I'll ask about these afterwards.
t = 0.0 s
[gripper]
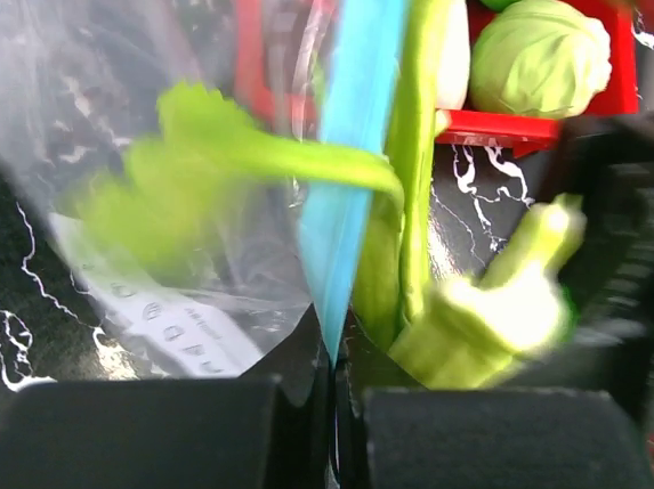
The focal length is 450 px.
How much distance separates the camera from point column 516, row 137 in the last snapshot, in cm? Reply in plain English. From where the picture was taken, point column 516, row 137 in the last snapshot is about 30.1 cm away.
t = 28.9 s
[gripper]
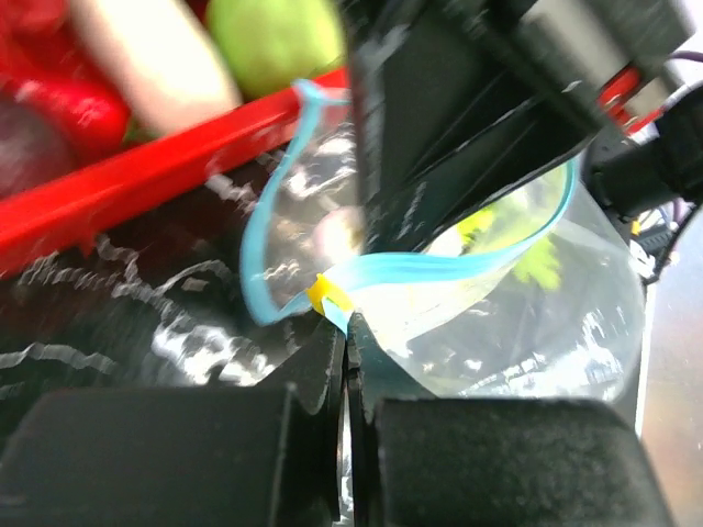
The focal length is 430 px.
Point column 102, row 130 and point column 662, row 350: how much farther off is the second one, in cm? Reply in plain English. Behind point column 102, row 130, at a greater camera distance, sits point column 662, row 350, by 18.3 cm.
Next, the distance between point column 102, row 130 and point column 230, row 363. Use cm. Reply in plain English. The distance from point column 102, row 130 to point column 230, row 363 is 14.3 cm.
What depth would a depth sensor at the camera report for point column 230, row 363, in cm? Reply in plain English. Looking through the camera, point column 230, row 363 is about 24.3 cm away.
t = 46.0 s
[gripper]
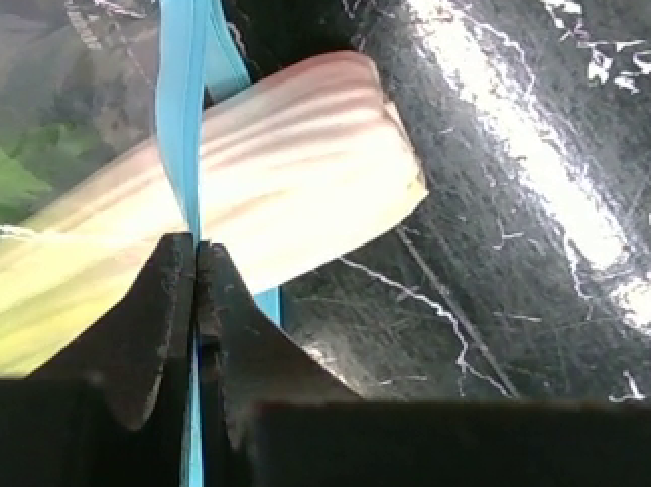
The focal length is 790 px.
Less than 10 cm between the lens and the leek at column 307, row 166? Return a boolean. False
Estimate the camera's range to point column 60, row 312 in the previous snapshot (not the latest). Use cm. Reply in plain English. Point column 60, row 312 in the previous snapshot (not the latest) lies at roughly 21.6 cm from the camera.
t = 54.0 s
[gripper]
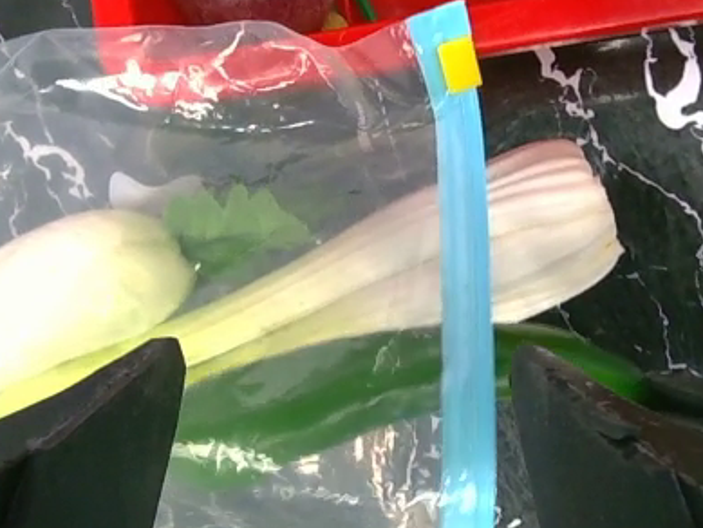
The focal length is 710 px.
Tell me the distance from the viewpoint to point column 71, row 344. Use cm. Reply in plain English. Along the camera's viewing axis, point column 71, row 344 is 23.3 cm out.
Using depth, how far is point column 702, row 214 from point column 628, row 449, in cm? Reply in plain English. distance from point column 702, row 214 to point column 628, row 449 is roughly 20.6 cm
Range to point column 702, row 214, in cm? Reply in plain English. The depth of point column 702, row 214 is 26.6 cm.
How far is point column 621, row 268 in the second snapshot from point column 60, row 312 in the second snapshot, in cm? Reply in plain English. Between point column 621, row 268 in the second snapshot and point column 60, row 312 in the second snapshot, the distance is 45.1 cm.
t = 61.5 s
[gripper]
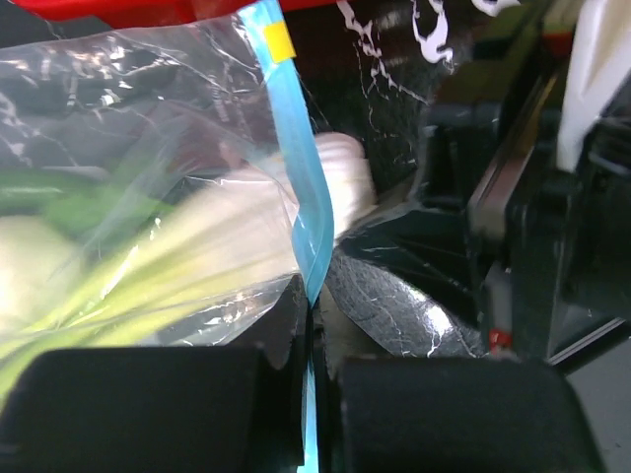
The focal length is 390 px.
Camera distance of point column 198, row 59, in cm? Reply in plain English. From the lens, point column 198, row 59 is about 23.5 cm away.
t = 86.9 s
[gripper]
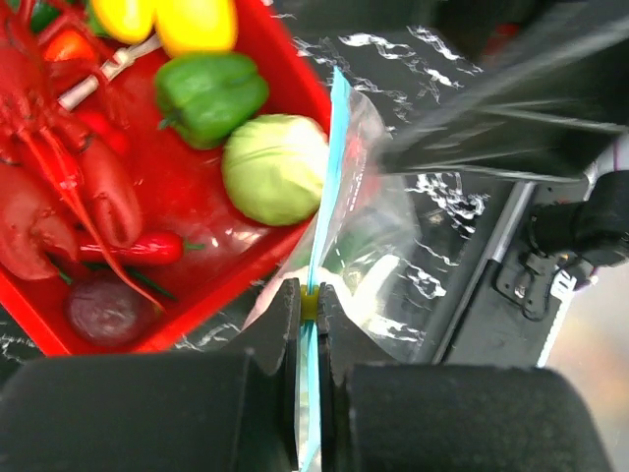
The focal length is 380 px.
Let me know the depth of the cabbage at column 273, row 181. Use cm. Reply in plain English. Seen from the camera, the cabbage at column 273, row 181 lies at a depth of 30.5 cm.
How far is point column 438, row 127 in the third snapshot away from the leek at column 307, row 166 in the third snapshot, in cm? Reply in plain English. The distance of point column 438, row 127 in the third snapshot from the leek at column 307, row 166 in the third snapshot is about 5.8 cm.
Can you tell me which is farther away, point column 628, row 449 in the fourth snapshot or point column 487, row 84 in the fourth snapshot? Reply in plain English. Between point column 628, row 449 in the fourth snapshot and point column 487, row 84 in the fourth snapshot, the one lying at greater depth is point column 487, row 84 in the fourth snapshot.
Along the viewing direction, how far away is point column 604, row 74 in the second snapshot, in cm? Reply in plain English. Point column 604, row 74 in the second snapshot is at a depth of 9.4 cm.
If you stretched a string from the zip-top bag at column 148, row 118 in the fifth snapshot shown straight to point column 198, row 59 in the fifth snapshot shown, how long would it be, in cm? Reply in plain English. Taking depth into account, the zip-top bag at column 148, row 118 in the fifth snapshot shown and point column 198, row 59 in the fifth snapshot shown are 4.9 cm apart.
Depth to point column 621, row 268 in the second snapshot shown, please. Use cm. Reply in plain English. From where the picture was taken, point column 621, row 268 in the second snapshot shown is about 40.9 cm away.
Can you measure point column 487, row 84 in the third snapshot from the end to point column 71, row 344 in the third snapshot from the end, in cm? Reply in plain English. The direct distance between point column 487, row 84 in the third snapshot from the end and point column 71, row 344 in the third snapshot from the end works out to 18.0 cm.
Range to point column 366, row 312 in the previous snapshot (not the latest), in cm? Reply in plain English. The z-distance from the camera to point column 366, row 312 in the previous snapshot (not the latest) is 23.9 cm.
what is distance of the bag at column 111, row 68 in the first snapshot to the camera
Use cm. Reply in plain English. From where the picture was taken, the bag at column 111, row 68 in the first snapshot is about 30.6 cm away.
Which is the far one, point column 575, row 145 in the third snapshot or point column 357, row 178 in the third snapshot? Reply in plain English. Comparing how far point column 575, row 145 in the third snapshot and point column 357, row 178 in the third snapshot are from the camera, the farther is point column 575, row 145 in the third snapshot.
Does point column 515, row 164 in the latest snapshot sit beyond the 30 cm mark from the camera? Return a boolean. False
